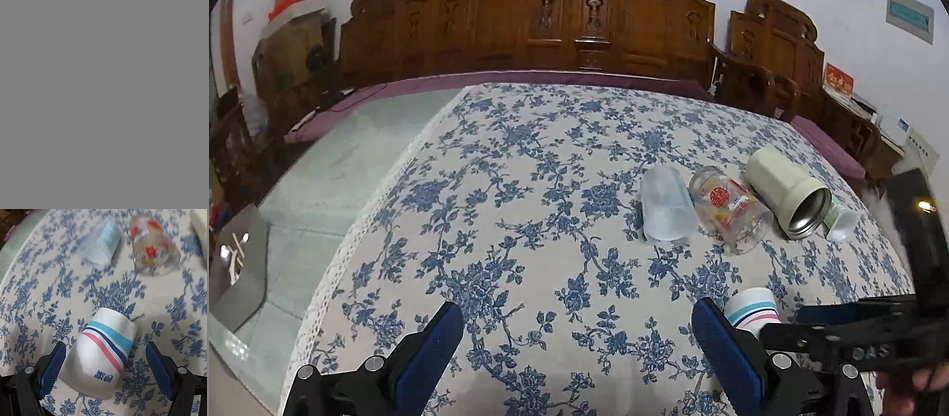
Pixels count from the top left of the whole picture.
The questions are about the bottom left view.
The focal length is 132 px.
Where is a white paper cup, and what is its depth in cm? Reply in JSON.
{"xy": [101, 354], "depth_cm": 11.6}
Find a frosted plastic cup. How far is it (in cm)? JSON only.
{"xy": [101, 245], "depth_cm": 17.9}
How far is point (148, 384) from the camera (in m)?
0.14
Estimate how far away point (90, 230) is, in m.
0.28
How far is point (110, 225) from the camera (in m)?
0.19
